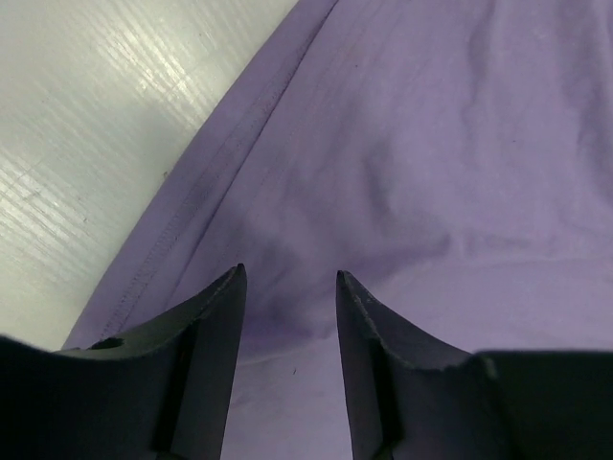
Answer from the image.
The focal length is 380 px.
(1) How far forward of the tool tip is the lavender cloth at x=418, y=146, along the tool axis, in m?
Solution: Along the tool axis, the lavender cloth at x=418, y=146 sits beyond the tool tip by 0.095 m.
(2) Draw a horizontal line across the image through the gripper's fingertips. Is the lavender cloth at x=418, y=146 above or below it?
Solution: The lavender cloth at x=418, y=146 appears above the gripper's fingertips in the image.
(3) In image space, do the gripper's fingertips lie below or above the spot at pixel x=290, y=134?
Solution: The gripper's fingertips appear below the spot at pixel x=290, y=134 in the photo.
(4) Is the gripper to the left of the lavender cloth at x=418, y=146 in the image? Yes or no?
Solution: Yes
